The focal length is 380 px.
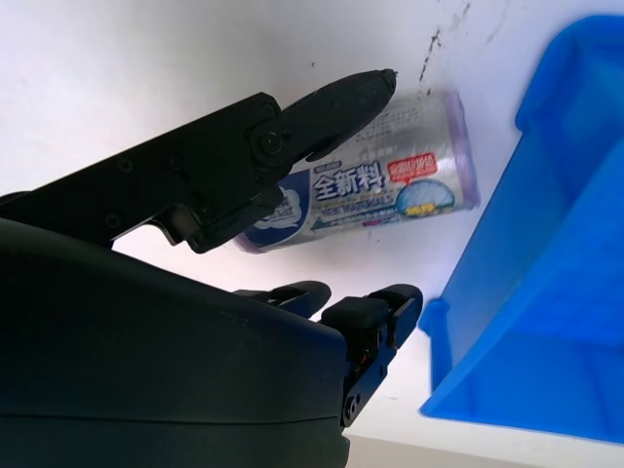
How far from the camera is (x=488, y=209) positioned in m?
0.204

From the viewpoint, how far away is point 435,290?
10.57 inches

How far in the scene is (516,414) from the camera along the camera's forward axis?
0.253 meters

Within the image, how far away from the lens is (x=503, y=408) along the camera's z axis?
0.835 feet

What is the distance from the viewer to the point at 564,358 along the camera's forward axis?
280 millimetres

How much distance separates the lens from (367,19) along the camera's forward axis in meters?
0.151

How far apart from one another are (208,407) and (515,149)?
178mm

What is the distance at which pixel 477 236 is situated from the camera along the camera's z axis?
0.215m

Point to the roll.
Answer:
(391, 200)

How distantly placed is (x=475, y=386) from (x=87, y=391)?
264 mm

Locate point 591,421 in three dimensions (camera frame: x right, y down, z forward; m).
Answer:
(0.180, 0.124, 0.252)

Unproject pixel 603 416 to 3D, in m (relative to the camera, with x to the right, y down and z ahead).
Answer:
(0.189, 0.121, 0.254)

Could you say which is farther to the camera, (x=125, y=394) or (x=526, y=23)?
(x=526, y=23)

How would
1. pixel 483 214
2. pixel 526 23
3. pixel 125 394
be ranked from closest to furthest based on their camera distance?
pixel 125 394, pixel 526 23, pixel 483 214

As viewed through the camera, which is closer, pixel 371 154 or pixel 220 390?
pixel 220 390

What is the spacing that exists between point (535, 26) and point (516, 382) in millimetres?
225

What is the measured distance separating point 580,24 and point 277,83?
12.2 centimetres

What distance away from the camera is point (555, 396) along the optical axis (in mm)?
262
